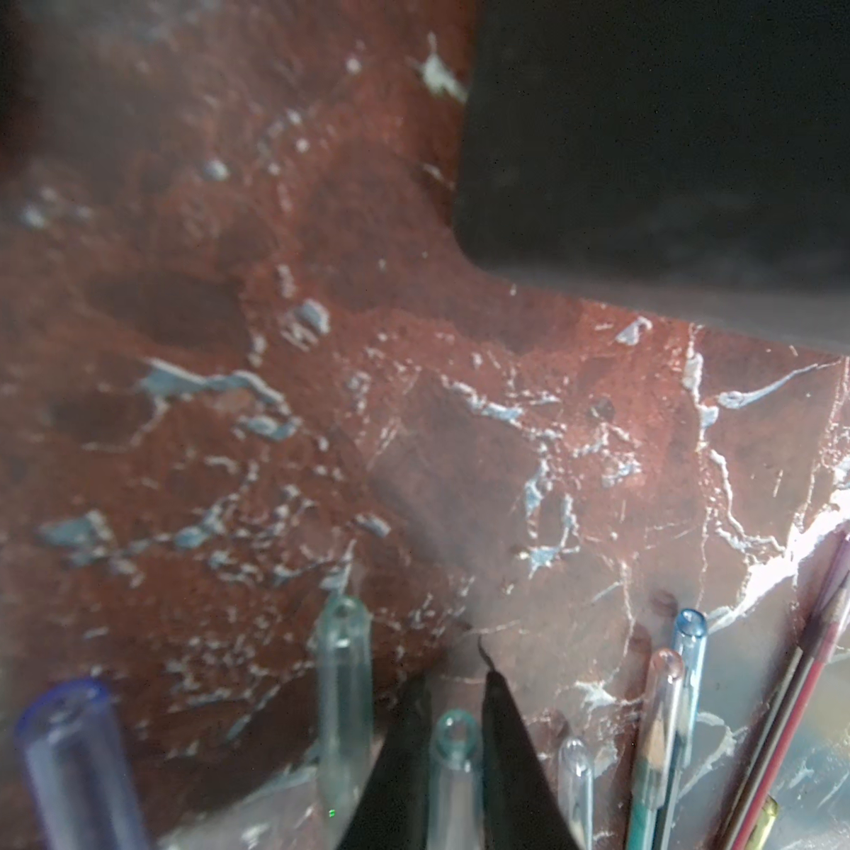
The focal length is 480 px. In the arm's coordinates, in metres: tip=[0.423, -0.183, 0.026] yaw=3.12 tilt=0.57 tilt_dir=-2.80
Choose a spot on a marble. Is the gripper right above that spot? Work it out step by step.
Marble: at (165, 391)
Where the gripper would land: (443, 676)
Error right in the image ≈ -0.040 m
Error up in the image ≈ 0.061 m
Image right, in the arm's axes = (cos(yaw), sin(yaw)) = (cos(3.12), sin(3.12)) = (-1.000, 0.022)
Image up, in the arm's axes = (-sin(yaw), cos(yaw)) = (-0.022, -1.000)
Move = error right × image right + error up × image up = -0.040 × (-1.000, 0.022) + 0.061 × (-0.022, -1.000) = (0.039, -0.062) m
Target = tip + move = (0.423, -0.183) + (0.039, -0.062) = (0.462, -0.245) m
Distance to move = √(0.039² + (-0.062)²) = 0.073 m
Lined up (within 0.02 m)? 0.073 ≥ 0.02, so no
